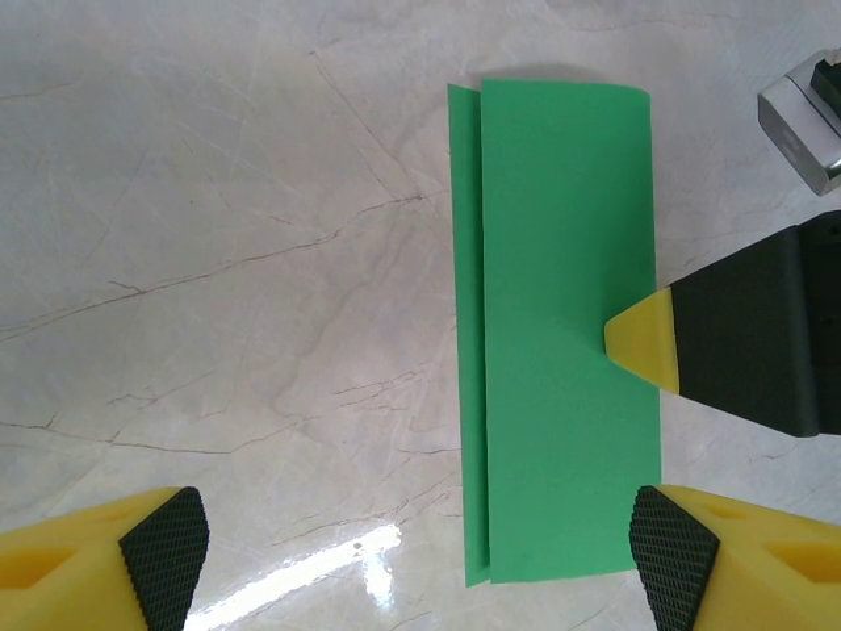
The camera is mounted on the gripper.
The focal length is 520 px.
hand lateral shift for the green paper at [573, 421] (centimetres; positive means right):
6.7
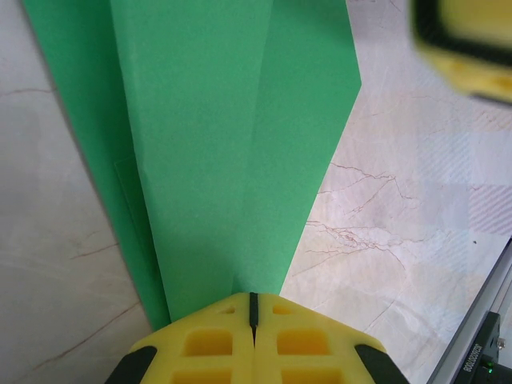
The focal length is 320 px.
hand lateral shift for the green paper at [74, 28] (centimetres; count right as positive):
-3.4
